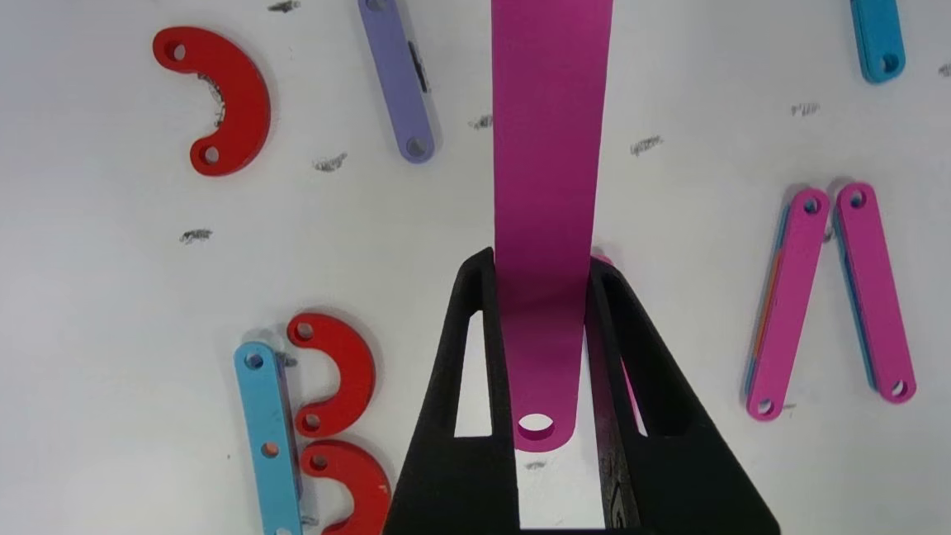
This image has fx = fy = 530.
Teleop here, how wide is the pink bar @ (793, 268) so I can set the jaws? Answer: About 22 mm, judging by the image.
What is the length of the pink bar @ (793, 268) at its widest or tallest, whichever is longer? Answer: It's 130 mm long.
